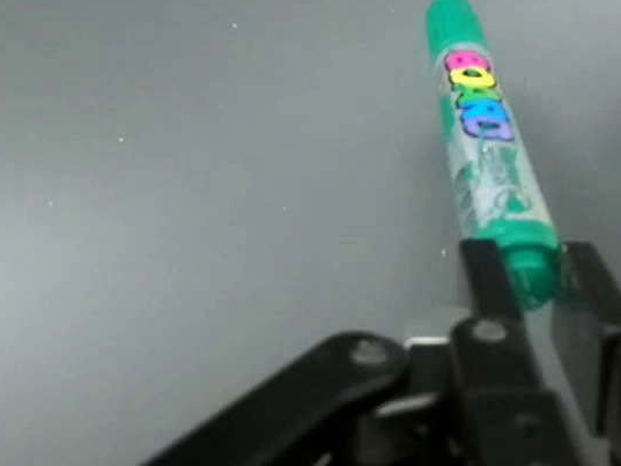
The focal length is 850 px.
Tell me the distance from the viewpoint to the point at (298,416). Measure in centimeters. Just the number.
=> 10.8
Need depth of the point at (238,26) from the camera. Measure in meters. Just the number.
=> 0.366
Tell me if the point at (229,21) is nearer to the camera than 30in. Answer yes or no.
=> Yes.
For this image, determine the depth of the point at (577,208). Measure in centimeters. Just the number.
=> 33.2
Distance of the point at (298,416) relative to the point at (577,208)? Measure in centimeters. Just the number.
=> 25.1
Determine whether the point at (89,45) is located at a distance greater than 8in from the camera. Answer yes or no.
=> Yes.
